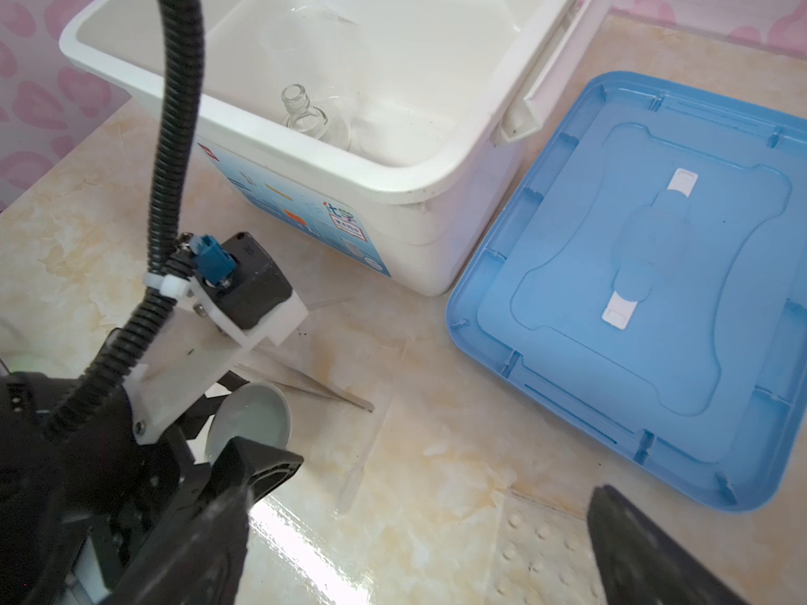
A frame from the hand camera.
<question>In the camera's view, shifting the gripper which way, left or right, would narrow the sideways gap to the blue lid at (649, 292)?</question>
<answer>right</answer>
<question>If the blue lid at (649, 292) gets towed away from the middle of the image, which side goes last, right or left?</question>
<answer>left</answer>
